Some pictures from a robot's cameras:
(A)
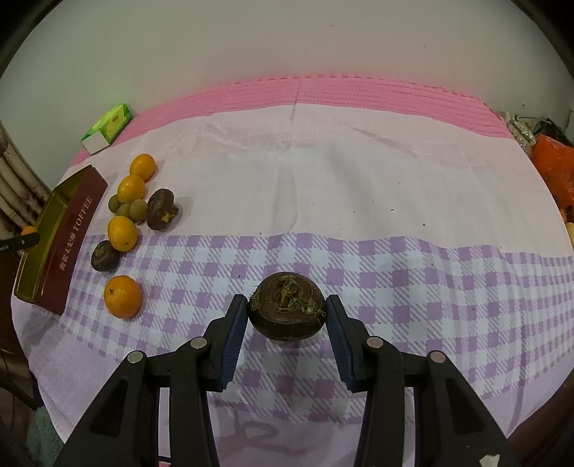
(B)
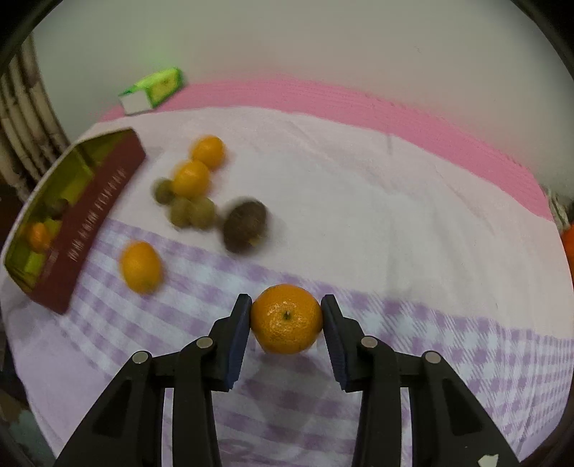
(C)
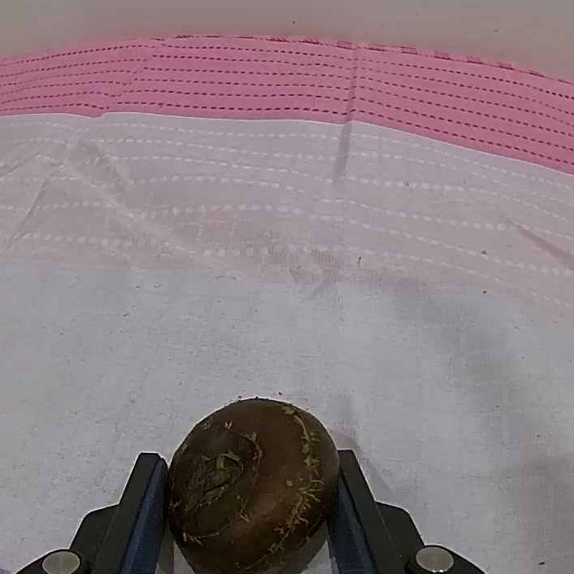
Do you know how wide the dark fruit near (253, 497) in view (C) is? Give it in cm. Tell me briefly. 4.1 cm or so.
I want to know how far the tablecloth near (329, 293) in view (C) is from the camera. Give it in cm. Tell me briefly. 16.8 cm or so.
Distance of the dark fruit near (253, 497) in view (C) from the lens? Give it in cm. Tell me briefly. Depth: 9.5 cm.
